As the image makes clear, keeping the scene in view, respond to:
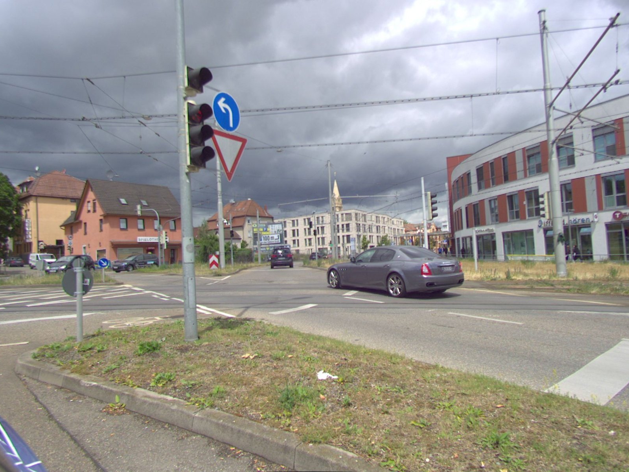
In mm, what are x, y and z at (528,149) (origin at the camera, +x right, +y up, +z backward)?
(20677, 8114, -37930)

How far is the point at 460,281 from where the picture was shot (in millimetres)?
9851

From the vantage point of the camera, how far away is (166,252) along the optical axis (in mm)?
50779

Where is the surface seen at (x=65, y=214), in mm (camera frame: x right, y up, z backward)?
(-41132, 3422, -64600)

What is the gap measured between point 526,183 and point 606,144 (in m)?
7.48

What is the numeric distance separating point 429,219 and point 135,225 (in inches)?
1629

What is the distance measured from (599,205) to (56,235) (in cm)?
7215

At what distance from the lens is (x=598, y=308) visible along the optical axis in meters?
8.87

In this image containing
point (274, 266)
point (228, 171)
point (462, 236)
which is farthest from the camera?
point (462, 236)

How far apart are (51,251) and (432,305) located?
216 ft

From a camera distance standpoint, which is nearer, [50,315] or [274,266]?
[50,315]

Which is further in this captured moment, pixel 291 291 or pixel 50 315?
pixel 291 291

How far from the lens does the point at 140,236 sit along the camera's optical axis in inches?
1906

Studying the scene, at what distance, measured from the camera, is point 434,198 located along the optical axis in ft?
52.9

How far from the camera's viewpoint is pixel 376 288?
11.6 m

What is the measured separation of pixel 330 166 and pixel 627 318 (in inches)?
1338

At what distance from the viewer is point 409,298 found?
34.2 feet

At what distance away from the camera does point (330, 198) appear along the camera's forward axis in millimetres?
40077

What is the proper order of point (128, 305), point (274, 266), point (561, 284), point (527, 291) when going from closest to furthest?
point (128, 305) → point (527, 291) → point (561, 284) → point (274, 266)

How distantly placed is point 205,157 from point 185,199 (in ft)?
2.56

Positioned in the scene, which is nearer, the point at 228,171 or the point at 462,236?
the point at 228,171

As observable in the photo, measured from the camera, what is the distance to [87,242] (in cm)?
4882

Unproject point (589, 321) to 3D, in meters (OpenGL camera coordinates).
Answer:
(5.31, -1.60, -7.62)
